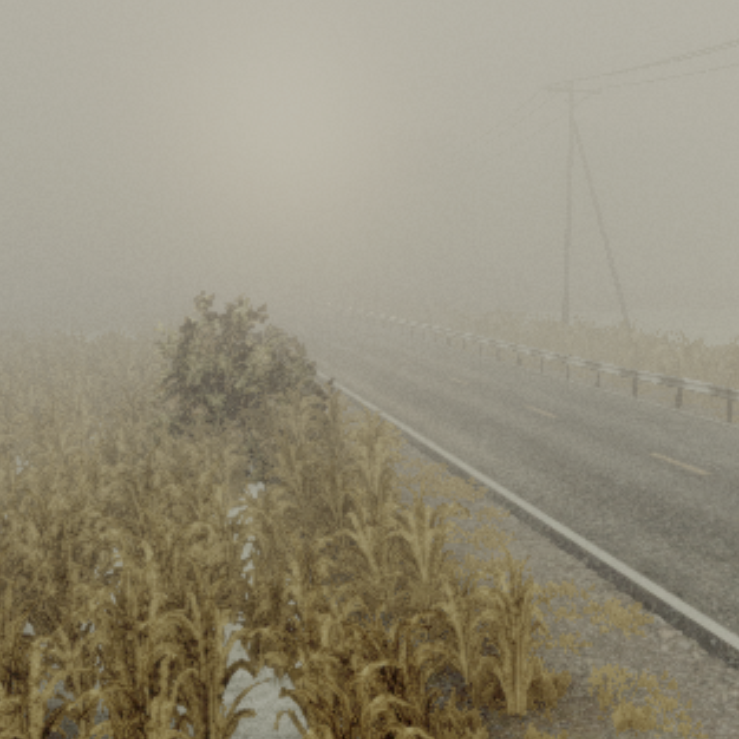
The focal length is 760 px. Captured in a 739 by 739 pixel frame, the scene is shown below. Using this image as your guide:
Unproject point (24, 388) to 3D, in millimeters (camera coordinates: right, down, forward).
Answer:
(-8606, 636, 20766)

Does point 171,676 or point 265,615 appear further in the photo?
point 265,615

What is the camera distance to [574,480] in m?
13.4

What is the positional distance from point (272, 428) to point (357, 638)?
9.21 meters

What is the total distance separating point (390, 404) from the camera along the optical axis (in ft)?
71.9

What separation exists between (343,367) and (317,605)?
22.6 meters

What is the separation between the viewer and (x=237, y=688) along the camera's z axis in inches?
328

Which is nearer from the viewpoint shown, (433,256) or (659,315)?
(659,315)

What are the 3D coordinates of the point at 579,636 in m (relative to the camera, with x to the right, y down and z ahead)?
(2.41, 3.07, 8.13)

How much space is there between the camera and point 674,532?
10487mm

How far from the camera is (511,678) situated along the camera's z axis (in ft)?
22.1

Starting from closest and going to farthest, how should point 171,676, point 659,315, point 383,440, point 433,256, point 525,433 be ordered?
1. point 171,676
2. point 383,440
3. point 525,433
4. point 659,315
5. point 433,256

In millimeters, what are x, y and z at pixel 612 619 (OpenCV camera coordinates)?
(2861, 2952, 8313)

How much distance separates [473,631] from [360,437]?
17.6 feet

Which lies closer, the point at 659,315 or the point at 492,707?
the point at 492,707

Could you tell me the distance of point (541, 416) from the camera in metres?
18.8

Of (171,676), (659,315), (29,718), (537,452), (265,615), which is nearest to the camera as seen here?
(29,718)

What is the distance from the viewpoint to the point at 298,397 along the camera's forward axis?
49.3 feet

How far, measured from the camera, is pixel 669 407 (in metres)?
20.5
